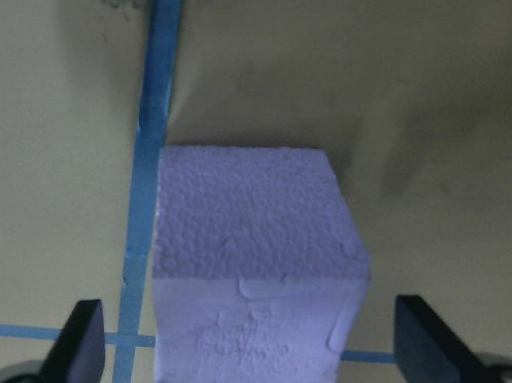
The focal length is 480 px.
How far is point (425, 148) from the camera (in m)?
0.173
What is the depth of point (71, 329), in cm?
12.4
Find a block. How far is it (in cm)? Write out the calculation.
Position in the image: (261, 265)
Edge pixels: (154, 264), (368, 264)
Size in pixels = 368 − 154 = 214 px
Real size ≈ 5.6 cm
Distance = focal length × real size / size in pixels = 480 × 5.6 / 214 = 12.6 cm
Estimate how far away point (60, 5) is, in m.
0.139
